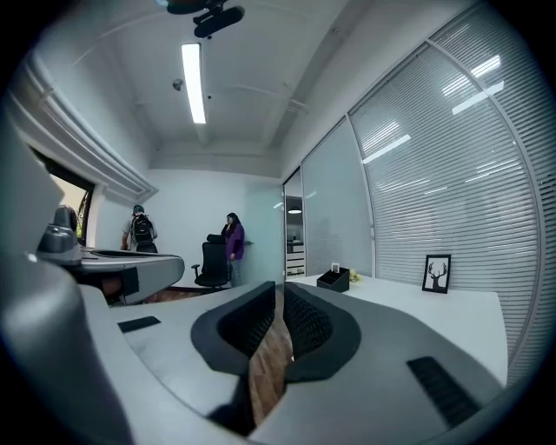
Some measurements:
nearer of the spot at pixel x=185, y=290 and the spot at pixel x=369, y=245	spot at pixel x=369, y=245
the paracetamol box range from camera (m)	paracetamol box not found
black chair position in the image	x=212, y=260
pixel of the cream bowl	not in frame
